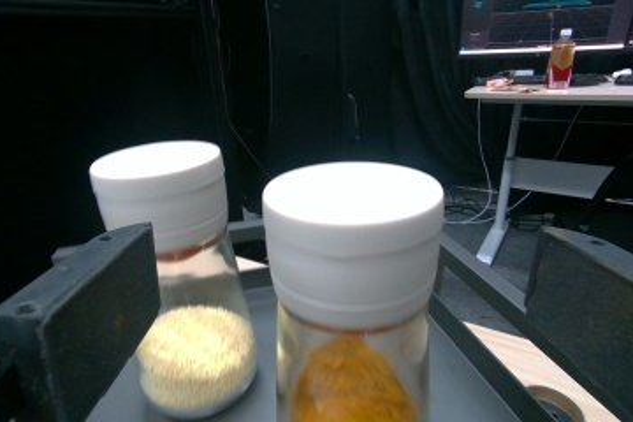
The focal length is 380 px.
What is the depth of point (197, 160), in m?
0.162
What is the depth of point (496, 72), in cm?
185.8
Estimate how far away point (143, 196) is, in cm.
14.9
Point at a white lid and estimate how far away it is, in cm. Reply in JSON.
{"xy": [354, 213], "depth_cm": 10.4}
